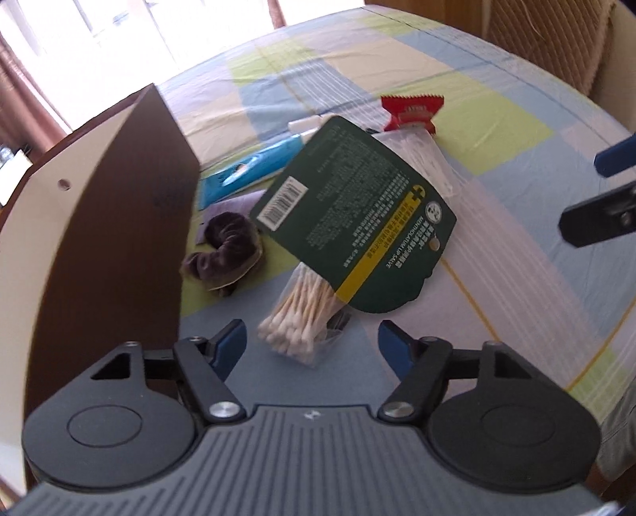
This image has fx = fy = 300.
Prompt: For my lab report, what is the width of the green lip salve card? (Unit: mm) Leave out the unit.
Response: 110

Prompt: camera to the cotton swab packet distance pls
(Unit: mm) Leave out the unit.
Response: 163

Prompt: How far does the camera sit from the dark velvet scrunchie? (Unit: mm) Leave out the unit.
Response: 188

